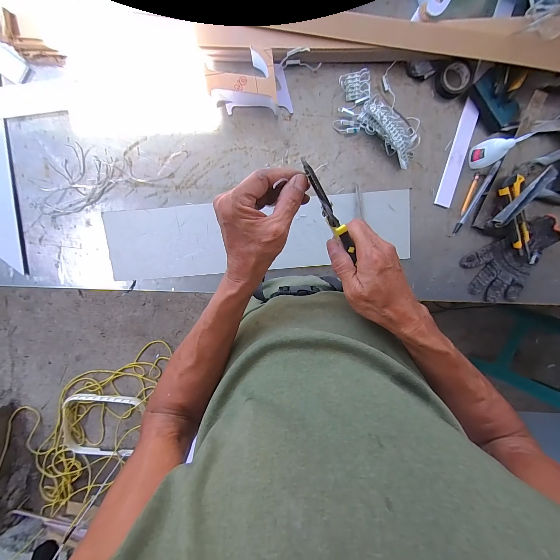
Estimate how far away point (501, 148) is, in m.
0.44
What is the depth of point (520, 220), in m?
0.49
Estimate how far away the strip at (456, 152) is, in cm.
50.4
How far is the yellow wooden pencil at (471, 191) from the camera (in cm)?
51.4
